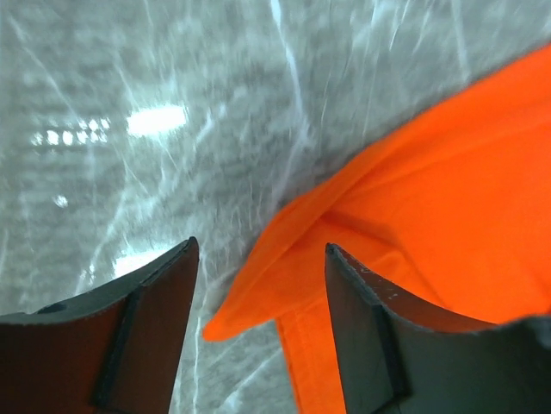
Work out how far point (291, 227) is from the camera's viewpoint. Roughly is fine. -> About 21 cm
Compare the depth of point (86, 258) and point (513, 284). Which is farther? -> Point (513, 284)
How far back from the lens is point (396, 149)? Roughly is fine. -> About 21 cm
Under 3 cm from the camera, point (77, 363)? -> Nope
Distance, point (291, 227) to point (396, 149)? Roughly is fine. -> About 8 cm
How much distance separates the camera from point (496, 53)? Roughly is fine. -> About 21 cm
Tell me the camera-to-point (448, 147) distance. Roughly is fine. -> About 21 cm
